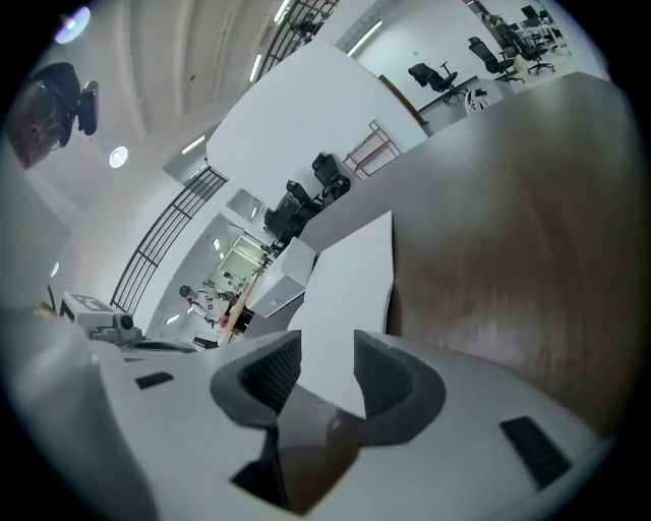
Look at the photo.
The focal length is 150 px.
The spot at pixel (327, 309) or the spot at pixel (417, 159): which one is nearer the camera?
The spot at pixel (327, 309).
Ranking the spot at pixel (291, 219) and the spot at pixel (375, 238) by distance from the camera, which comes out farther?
The spot at pixel (291, 219).
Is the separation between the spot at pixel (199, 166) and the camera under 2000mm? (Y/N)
N.
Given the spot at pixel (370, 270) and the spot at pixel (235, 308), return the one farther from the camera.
The spot at pixel (235, 308).
